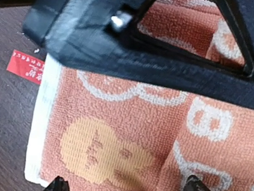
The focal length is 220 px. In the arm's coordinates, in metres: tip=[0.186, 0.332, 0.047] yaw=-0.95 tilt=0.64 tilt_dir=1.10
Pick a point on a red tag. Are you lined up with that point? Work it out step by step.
Red tag: at (26, 65)
Going straight down, the gripper lands at: (138, 174)
Error right in the image ≈ -0.074 m
Error up in the image ≈ 0.067 m
Image right, in the arm's axes = (cos(yaw), sin(yaw)) = (cos(-0.95), sin(-0.95)) = (0.582, -0.813)
Image up, in the arm's axes = (-sin(yaw), cos(yaw)) = (0.813, 0.582)
Move = error right × image right + error up × image up = -0.074 × (0.582, -0.813) + 0.067 × (0.813, 0.582) = (0.011, 0.099) m
Goal = tip + move = (0.186, 0.332) + (0.011, 0.099) = (0.197, 0.431) m
Length of the move = √(0.011² + 0.099²) = 0.100 m
Lined up (within 0.02 m)? 0.100 ≥ 0.02, so no
